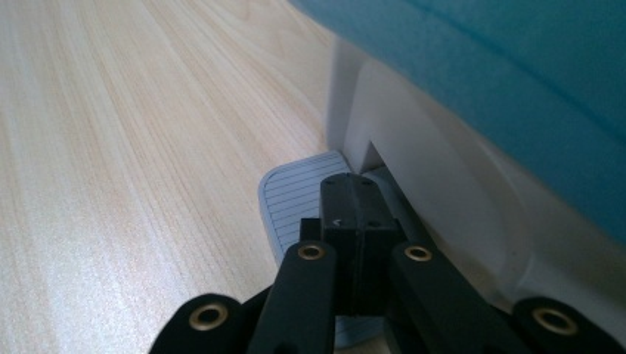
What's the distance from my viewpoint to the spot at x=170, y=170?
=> 13.2 cm
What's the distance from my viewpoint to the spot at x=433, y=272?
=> 6.2 cm
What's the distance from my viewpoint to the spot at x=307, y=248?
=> 7.0 cm
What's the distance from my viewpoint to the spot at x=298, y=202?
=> 9.9 cm
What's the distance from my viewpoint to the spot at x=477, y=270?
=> 7.7 cm
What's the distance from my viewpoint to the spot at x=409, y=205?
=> 9.5 cm
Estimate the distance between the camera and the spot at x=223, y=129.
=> 14.7 cm
